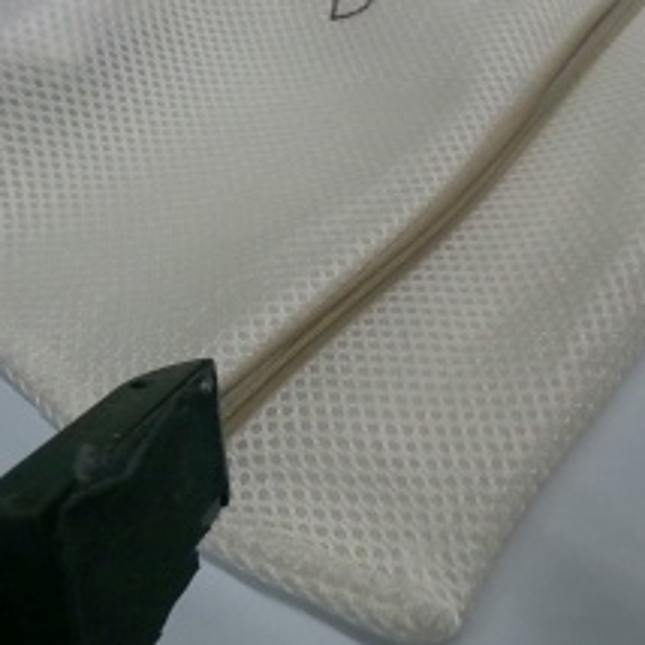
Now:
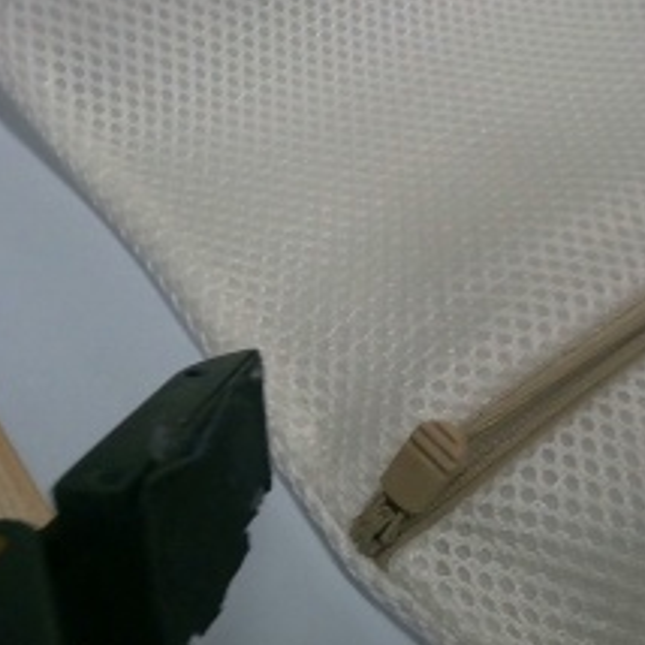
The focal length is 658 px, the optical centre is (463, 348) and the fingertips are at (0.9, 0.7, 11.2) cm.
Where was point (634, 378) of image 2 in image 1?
[352, 328]
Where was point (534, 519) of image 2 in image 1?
[279, 442]
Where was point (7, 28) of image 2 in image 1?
out of view
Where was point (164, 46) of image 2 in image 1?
out of view
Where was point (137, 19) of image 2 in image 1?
out of view
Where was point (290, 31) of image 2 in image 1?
[76, 150]
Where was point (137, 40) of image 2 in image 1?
out of view
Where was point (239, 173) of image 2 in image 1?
[44, 260]
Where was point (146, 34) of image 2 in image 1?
out of view
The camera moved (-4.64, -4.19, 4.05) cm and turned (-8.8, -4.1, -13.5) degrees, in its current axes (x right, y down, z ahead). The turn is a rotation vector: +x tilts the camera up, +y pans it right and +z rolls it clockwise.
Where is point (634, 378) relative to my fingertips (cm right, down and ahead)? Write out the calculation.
In image 1: (352, 328)
Lens distortion: small
Without the rotation = (352, 328) rotated by (8.8, 4.1, 13.5) degrees = (418, 207)
Parallax in x = 418 - 634 = -216 px
Pixels from centre = 418 - 463 = -45 px
Depth = (focal length × move right - pixels from centre × move ahead) / parallax = (658 × (-4.64) - (-45) × 4.05) / (-216) = (-3053.12 - (-182.25)) / (-216) = -2870.87 / (-216) = 13.3 cm
Right of the camera = (x - centre x) × depth / focal length = (634 - 463) × 13.3 / 658 = 3.5 cm
Down from the camera = (y - centre y) × depth / focal length = (378 - 348) × 13.3 / 658 = 0.6 cm
From the fingertips = (right, down, depth) - fingertips = (3.5, 0.6, 13.3) - (0.9, 0.7, 11.2) = (2.6, -0.1, 2.1) cm
Would closing now pinch that exact spot? no
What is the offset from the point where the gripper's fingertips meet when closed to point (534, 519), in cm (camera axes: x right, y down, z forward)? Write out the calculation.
In image 1: (279, 442)
Lens distortion: small
Without the rotation = (279, 442) rotated by (8.8, 4.1, 13.5) degrees = (325, 301)
Parallax in y = 301 - 519 = -218 px
Pixels from centre = 301 - 348 = -47 px
Depth = (focal length × move down - pixels from centre × move ahead) / parallax = (658 × (-4.19) - (-47) × 4.05) / (-218) = (-2757.02 - (-190.35)) / (-218) = -2566.67 / (-218) = 11.8 cm
Right of the camera = (x - centre x) × depth / focal length = (534 - 463) × 11.8 / 658 = 1.3 cm
Down from the camera = (y - centre y) × depth / focal length = (519 - 348) × 11.8 / 658 = 3.1 cm
From the fingertips = (right, down, depth) - fingertips = (1.3, 3.1, 11.8) - (0.9, 0.7, 11.2) = (0.4, 2.4, 0.6) cm
Would closing now pinch that exact spot? no
